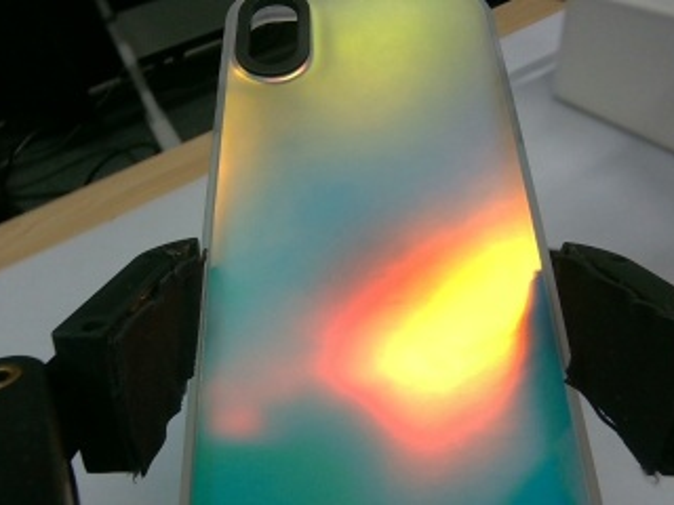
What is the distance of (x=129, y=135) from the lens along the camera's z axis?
1.689 metres

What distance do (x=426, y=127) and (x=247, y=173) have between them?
37 millimetres

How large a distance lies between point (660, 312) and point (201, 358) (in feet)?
0.245

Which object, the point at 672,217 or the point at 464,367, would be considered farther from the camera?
the point at 672,217

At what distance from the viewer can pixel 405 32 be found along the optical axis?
0.342 feet

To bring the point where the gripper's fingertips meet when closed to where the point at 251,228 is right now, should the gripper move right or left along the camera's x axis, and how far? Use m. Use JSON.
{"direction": "left", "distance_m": 0.025}

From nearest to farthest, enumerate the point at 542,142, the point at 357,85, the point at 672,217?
the point at 357,85
the point at 672,217
the point at 542,142

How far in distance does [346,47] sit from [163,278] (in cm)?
6.4

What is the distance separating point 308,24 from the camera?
0.340 ft

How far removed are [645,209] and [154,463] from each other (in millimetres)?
345

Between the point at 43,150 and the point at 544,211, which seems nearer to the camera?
the point at 544,211

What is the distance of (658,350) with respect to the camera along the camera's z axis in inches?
2.64

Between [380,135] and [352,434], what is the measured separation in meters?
0.057

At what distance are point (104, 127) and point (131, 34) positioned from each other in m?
0.426

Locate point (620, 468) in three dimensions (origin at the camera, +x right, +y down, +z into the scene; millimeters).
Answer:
(130, 100, 209)

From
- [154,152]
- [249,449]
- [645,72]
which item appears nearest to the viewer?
[249,449]

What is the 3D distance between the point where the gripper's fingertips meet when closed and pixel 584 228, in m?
0.250

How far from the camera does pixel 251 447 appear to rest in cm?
7.7

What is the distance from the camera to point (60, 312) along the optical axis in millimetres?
318

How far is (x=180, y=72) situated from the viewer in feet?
6.482

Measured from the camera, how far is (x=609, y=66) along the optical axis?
0.347 metres

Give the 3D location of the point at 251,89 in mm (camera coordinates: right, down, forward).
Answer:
(-18, -34, 96)

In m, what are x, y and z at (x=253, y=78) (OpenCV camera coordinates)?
(-0.018, -0.037, 0.097)

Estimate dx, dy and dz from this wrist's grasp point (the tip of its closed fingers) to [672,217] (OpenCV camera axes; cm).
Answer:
(21.5, -3.1, 19.0)

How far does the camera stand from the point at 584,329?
0.262 ft

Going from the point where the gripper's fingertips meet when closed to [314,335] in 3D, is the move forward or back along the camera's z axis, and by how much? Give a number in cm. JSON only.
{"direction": "back", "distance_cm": 3.2}

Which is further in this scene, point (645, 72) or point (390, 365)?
point (645, 72)
